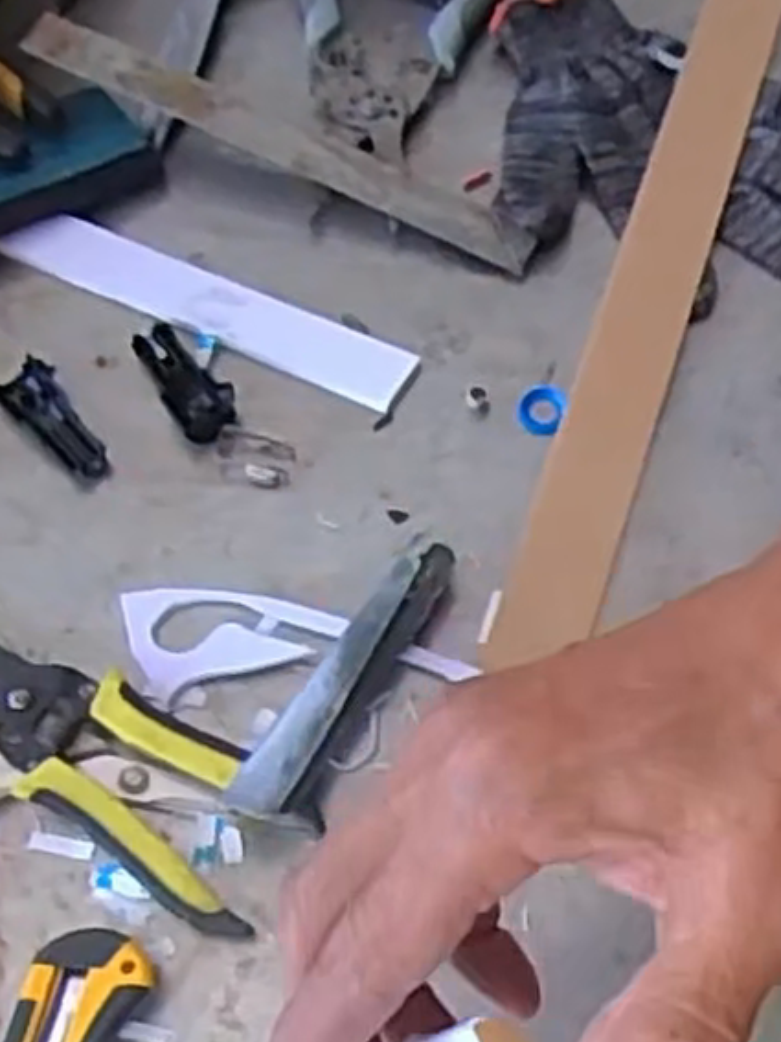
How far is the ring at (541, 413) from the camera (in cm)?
57.7
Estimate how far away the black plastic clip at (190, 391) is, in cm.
57.5
